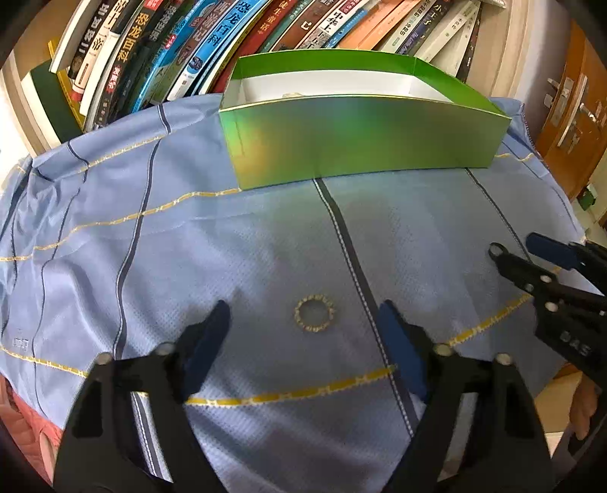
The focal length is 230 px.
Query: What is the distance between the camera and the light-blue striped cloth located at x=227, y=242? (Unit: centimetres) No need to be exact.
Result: 16 centimetres
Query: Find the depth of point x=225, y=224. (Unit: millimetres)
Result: 165 millimetres
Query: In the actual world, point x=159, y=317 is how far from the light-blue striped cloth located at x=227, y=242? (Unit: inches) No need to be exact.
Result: 3 inches
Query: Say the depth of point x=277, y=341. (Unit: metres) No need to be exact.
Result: 0.12 metres
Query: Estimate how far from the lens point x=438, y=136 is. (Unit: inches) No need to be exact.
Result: 6 inches
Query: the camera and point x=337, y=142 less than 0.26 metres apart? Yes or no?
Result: yes
